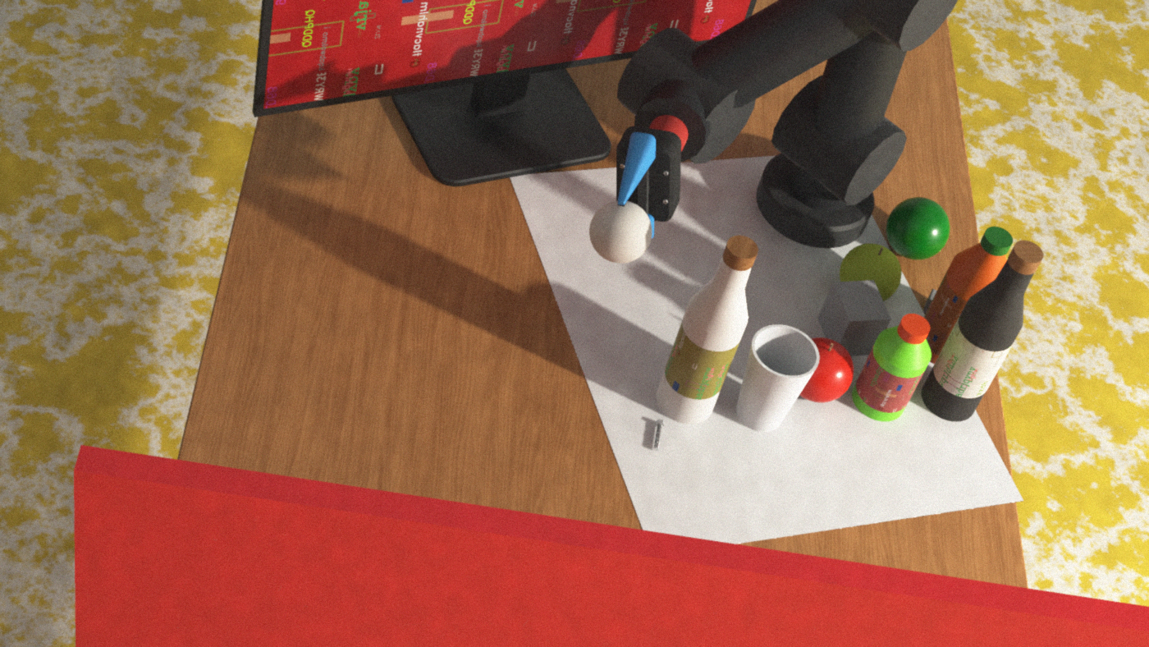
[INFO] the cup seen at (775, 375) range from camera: 1.8 m
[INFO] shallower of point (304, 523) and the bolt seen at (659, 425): Point (304, 523)
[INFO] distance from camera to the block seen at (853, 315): 2.0 m
